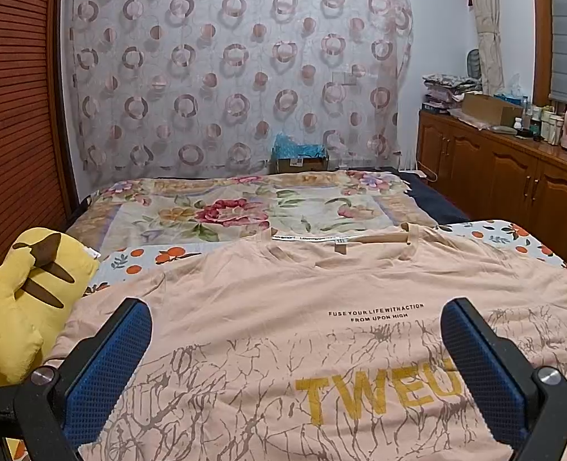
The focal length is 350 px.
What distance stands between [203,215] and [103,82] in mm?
1386

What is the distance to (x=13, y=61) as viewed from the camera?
28.98 inches

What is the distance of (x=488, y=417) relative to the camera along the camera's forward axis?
69mm

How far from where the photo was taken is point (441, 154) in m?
2.09

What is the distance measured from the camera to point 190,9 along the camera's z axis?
1.76 m

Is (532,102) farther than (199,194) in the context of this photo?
Yes

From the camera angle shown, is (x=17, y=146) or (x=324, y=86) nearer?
(x=17, y=146)

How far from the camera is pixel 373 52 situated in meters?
2.02

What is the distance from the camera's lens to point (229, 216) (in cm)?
119.9

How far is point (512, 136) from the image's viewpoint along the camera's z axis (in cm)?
152.7

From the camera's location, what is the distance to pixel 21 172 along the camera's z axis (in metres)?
0.86

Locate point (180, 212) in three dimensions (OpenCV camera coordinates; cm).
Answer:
(-38.0, -6.4, 124.0)

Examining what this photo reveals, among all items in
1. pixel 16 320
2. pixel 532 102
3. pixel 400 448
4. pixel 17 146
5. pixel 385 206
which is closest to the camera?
pixel 400 448

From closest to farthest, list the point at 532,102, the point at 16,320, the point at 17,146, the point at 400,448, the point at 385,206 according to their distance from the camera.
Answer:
the point at 400,448
the point at 16,320
the point at 17,146
the point at 385,206
the point at 532,102

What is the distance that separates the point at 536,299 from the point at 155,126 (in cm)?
217.1

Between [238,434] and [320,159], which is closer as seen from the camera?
[238,434]

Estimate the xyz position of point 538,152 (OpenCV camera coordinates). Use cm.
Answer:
(118.5, -34.2, 126.8)

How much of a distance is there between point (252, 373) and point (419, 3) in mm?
2551

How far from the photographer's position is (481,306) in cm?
34.7

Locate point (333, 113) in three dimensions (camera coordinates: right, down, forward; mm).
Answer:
(326, -765, 2173)

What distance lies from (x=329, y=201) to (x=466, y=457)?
1155 millimetres

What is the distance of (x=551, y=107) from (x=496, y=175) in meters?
0.62

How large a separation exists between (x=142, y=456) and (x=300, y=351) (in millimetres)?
175
